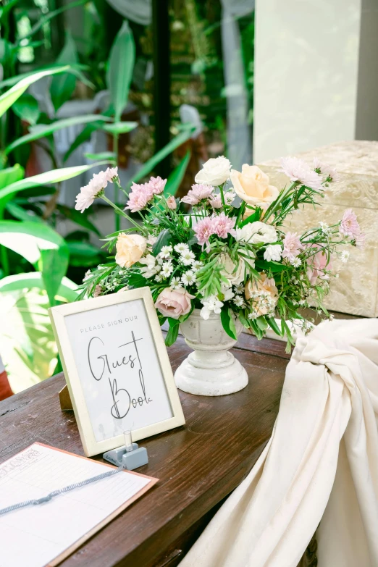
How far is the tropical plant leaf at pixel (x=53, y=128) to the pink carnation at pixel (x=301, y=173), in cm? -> I get 148.6 cm.
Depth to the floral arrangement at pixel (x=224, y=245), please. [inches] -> About 55.5 in.
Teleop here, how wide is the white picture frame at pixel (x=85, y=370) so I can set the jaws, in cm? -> 14.8 cm or so.
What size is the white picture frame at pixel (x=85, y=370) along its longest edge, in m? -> Looks like 0.208 m.
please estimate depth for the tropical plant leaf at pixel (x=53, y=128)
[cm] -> Approximately 275.2 cm.
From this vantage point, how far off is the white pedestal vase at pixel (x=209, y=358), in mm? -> That's 1526 mm.
